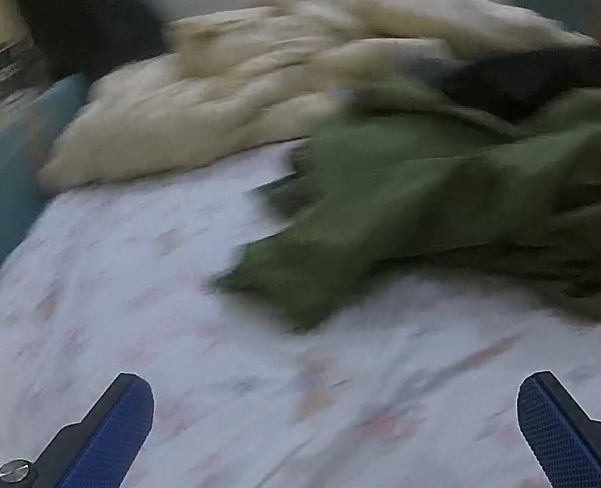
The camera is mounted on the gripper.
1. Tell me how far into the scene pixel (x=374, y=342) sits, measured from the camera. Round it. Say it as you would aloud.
Thirty-nine centimetres
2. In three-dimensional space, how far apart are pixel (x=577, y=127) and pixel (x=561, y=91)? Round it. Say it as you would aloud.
Six centimetres
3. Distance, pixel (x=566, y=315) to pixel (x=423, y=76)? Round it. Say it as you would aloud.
Forty-two centimetres
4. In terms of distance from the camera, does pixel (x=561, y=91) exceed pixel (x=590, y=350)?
Yep
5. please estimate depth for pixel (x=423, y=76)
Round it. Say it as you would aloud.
Sixty-one centimetres
